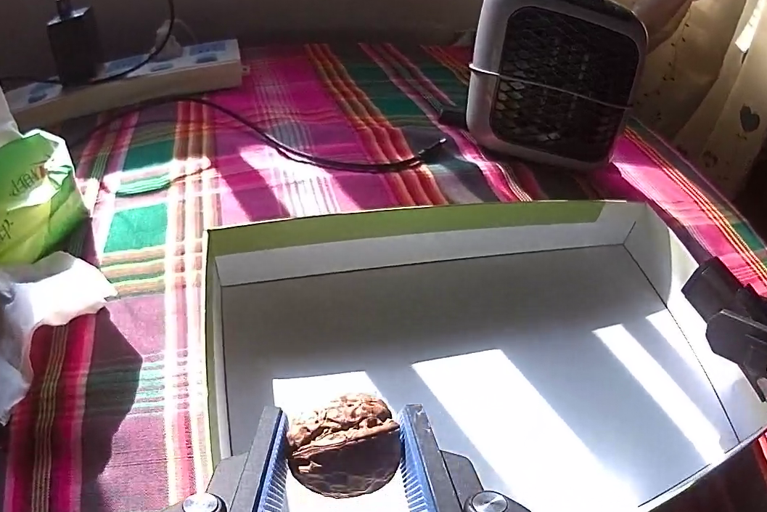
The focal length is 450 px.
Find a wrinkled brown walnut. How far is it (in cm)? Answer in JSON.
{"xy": [343, 451], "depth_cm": 10.1}
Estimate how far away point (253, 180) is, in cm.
25.4
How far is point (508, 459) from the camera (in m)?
0.153
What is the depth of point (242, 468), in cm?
8.9
